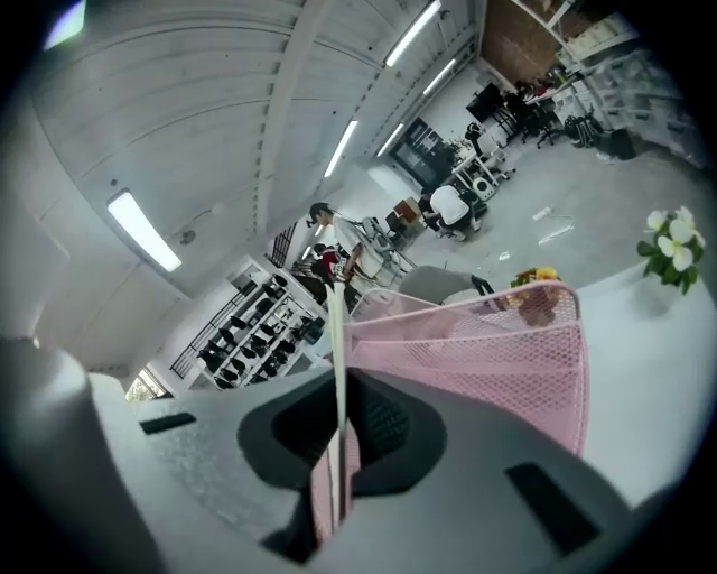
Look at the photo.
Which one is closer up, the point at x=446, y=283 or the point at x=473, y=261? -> point at x=446, y=283
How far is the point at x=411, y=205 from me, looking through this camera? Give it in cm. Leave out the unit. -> 429
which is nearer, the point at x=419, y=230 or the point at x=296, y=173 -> point at x=296, y=173
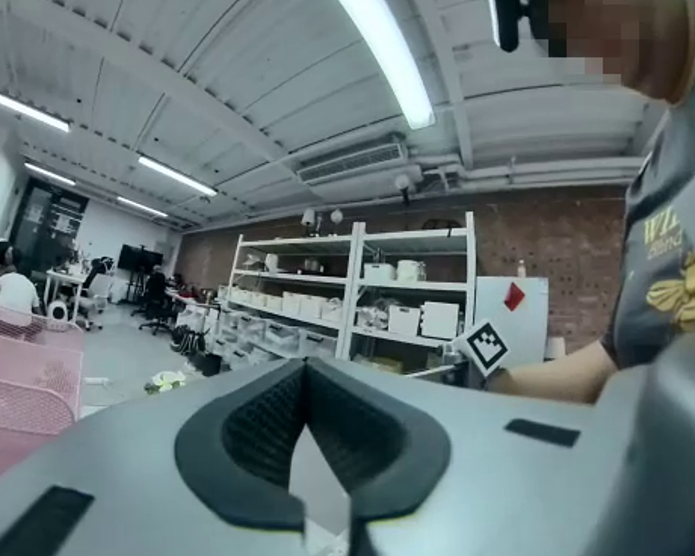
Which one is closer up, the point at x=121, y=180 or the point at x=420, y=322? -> point at x=420, y=322
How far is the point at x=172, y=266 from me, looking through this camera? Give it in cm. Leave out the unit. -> 494
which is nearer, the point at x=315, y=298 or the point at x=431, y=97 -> point at x=431, y=97
